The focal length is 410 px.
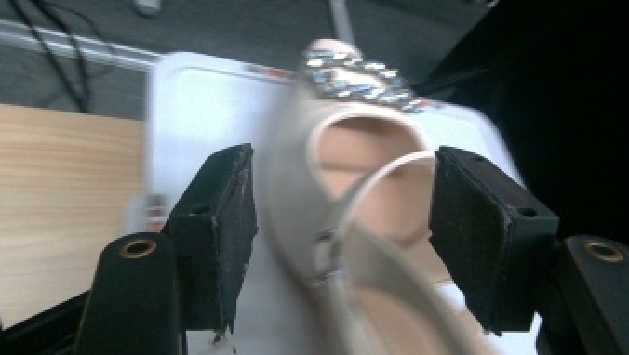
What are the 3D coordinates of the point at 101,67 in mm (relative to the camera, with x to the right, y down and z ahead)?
(-587, -302, 1087)

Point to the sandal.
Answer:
(350, 142)

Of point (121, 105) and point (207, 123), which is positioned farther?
point (121, 105)

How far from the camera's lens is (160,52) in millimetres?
1202

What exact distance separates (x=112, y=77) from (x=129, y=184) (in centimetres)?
89.6

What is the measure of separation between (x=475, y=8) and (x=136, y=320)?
2.725m

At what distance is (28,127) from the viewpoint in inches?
12.68

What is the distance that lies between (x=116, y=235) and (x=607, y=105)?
3.658 feet

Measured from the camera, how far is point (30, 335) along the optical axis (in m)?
0.061

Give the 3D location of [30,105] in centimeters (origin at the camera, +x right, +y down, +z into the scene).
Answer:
(-69.3, -17.7, 96.1)

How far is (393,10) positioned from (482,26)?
2.335 feet

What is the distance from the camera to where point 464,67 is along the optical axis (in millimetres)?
1380

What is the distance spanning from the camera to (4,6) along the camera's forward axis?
1057 mm

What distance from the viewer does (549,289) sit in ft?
0.242

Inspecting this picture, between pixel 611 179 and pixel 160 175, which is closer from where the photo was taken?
pixel 160 175

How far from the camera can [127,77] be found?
3.638 ft

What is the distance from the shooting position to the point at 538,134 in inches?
45.08

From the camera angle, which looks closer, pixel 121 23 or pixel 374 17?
pixel 121 23
